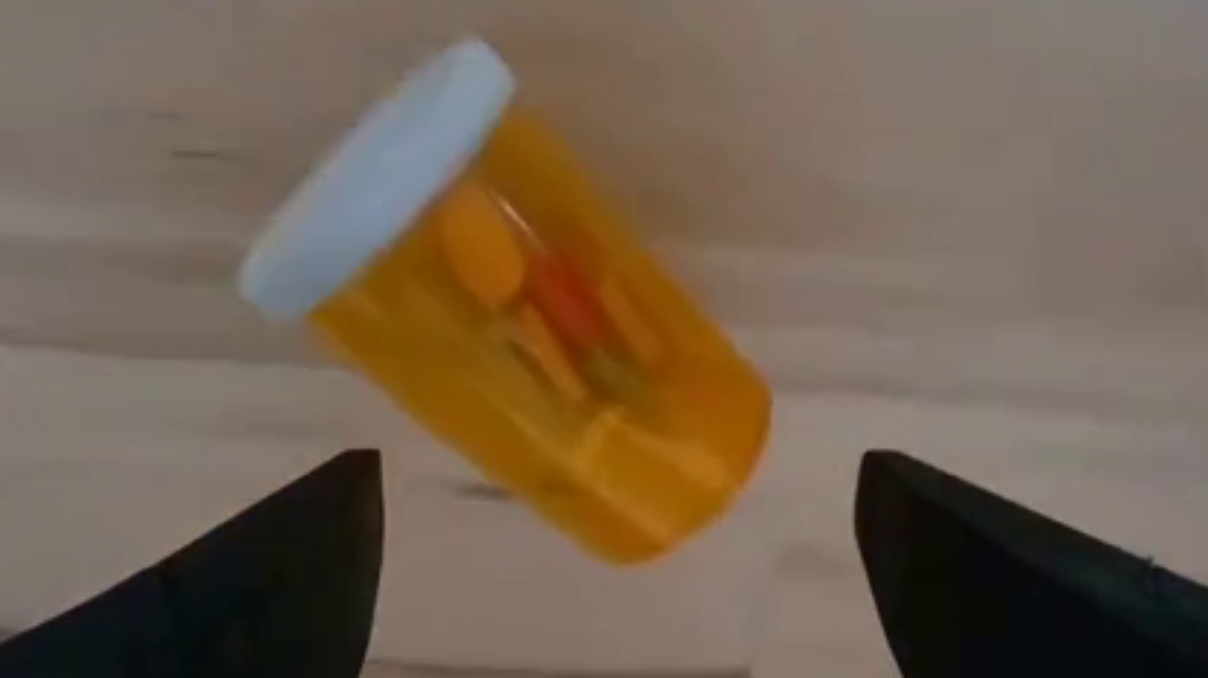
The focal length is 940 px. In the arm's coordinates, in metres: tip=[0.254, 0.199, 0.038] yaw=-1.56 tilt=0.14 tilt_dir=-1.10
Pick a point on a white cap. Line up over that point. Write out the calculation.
White cap: at (409, 146)
Spot straight below the gripper: (613, 451)
Gap right in the image ≈ -0.025 m
Gap up in the image ≈ 0.040 m
Image right, in the arm's axes = (cos(yaw), sin(yaw)) = (cos(-1.56), sin(-1.56)) = (0.011, -1.000)
Image up, in the arm's axes = (-sin(yaw), cos(yaw)) = (1.000, 0.011)
Move = gap right × image right + gap up × image up = -0.025 × (0.011, -1.000) + 0.040 × (1.000, 0.011) = (0.040, 0.025) m
Target = tip + move = (0.254, 0.199) + (0.040, 0.025) = (0.294, 0.224) m
Length of the move = √(0.040² + 0.025²) = 0.047 m
Lined up to begin with (within 0.02 m)? 0.047 ≥ 0.02, so no
